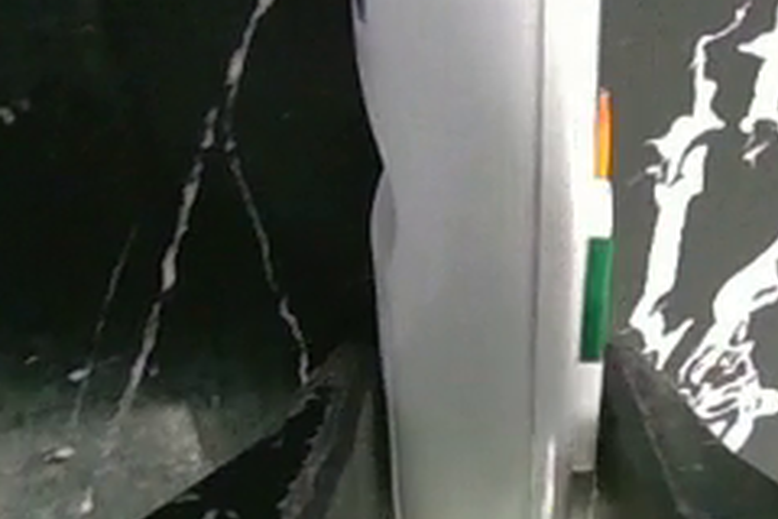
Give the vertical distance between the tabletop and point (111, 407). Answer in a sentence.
Relative to the tabletop, the height of point (111, 407) is 0.0 cm.
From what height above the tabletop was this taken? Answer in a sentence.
The camera is 10.0 cm above the tabletop.
